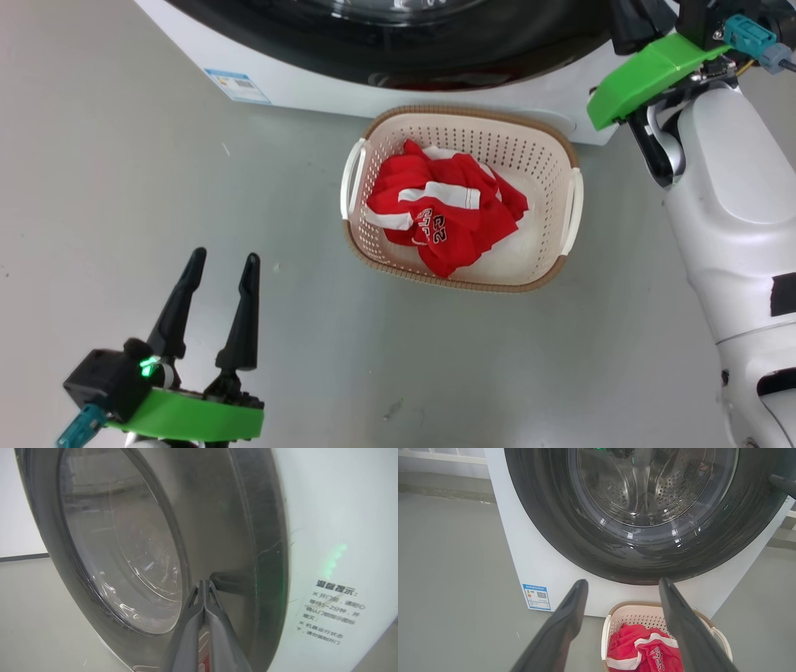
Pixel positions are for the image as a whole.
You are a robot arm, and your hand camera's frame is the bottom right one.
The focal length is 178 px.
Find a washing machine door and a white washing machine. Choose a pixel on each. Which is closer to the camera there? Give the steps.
Washing machine door: at (542, 519), depth: about 34.5 cm
White washing machine: at (530, 555), depth: about 44.7 cm
Compare the depths: 34.5 < 44.7
Answer: washing machine door
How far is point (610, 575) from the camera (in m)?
0.434
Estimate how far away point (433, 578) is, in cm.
56.9
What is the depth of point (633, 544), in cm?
42.3
